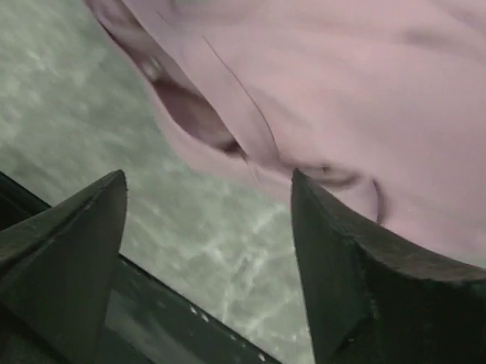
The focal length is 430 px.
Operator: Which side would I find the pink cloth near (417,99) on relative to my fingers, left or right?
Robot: Aligning the TCP with the pink cloth near (417,99) requires a shift to the right.
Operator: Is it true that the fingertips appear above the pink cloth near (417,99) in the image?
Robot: No.
